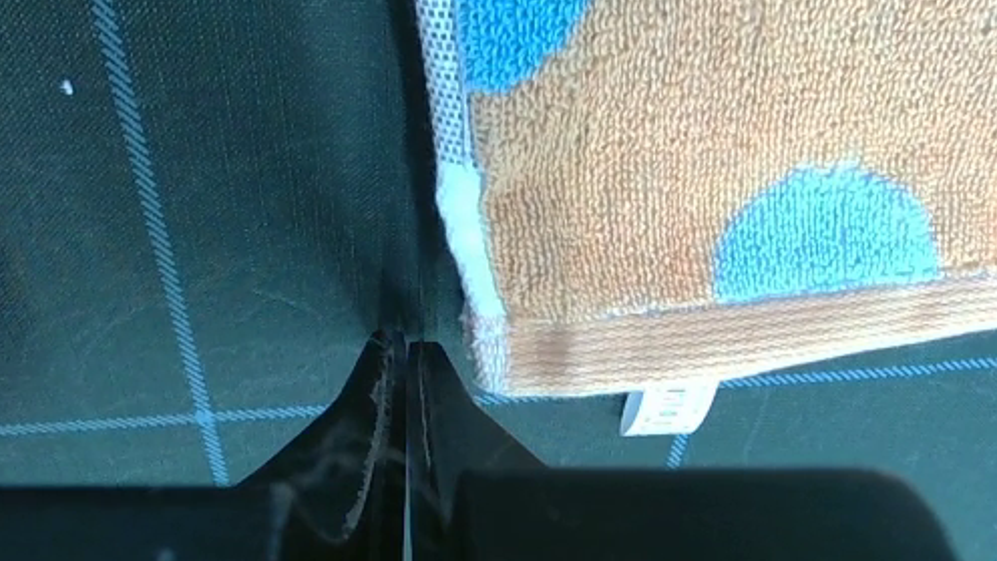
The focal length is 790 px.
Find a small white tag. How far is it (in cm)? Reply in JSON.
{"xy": [666, 407], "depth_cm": 16.8}
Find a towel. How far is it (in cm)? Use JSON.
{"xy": [740, 21], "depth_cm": 11.6}
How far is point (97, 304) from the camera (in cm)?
14.4
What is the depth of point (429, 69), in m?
0.12
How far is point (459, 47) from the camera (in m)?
0.12
